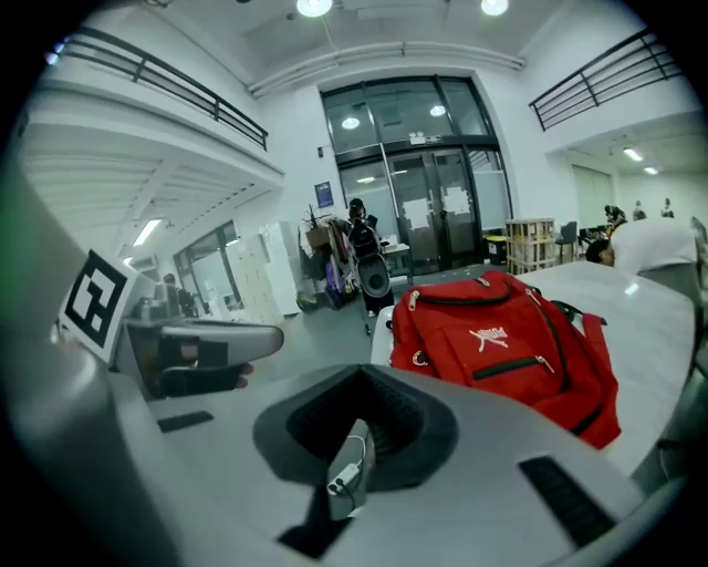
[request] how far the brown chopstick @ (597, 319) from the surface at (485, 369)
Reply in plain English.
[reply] There isn't a brown chopstick in this view.
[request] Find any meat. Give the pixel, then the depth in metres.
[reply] The camera can't see the meat from here.
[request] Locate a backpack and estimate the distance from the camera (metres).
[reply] (497, 343), 0.22 metres
